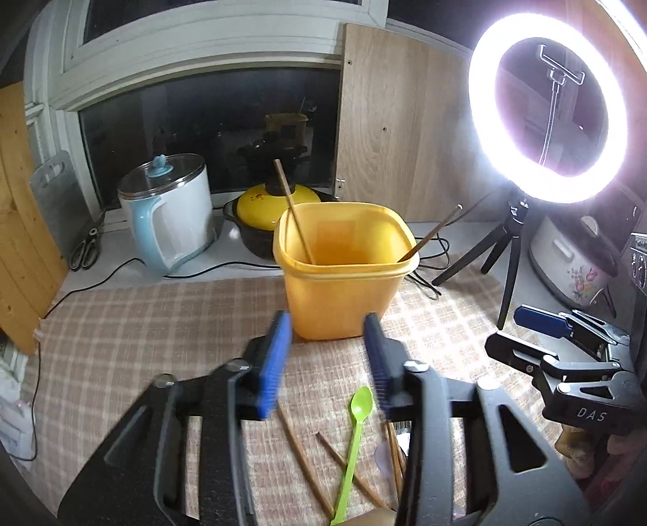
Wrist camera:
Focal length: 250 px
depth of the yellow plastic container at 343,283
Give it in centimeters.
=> about 22.6 cm
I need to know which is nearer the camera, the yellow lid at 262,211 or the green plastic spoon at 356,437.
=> the green plastic spoon
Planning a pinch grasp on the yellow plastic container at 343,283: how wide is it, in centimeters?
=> about 11.8 cm
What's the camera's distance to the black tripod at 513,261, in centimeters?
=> about 29.8 cm
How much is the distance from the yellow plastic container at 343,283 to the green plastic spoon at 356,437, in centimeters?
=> about 16.8 cm
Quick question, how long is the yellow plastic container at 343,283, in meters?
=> about 0.172 m
